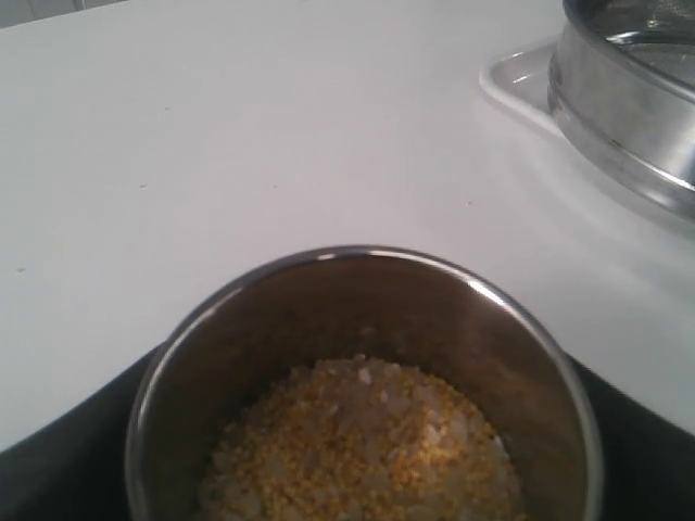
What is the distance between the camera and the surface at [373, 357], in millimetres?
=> 109 mm
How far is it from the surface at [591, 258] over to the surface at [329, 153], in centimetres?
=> 12.7 cm
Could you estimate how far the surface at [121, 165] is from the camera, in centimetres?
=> 25.7 cm
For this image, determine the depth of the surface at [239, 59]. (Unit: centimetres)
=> 33.6 cm
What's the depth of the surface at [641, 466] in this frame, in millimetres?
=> 68 mm
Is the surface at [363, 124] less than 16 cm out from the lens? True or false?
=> false
